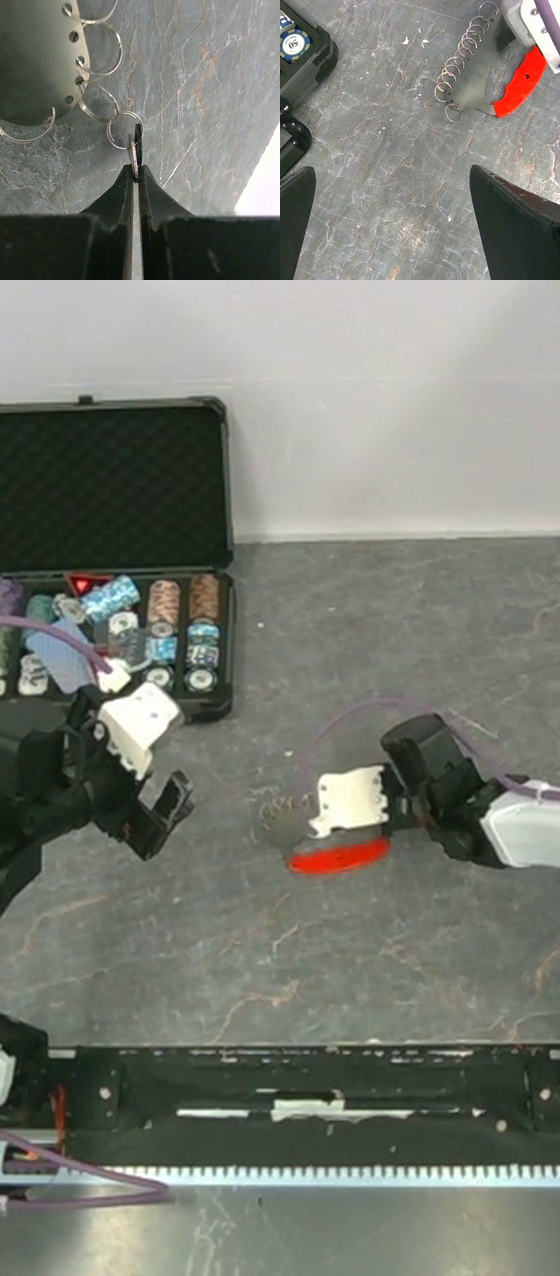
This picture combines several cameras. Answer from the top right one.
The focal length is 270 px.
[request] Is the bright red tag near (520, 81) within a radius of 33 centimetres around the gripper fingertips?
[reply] Yes.
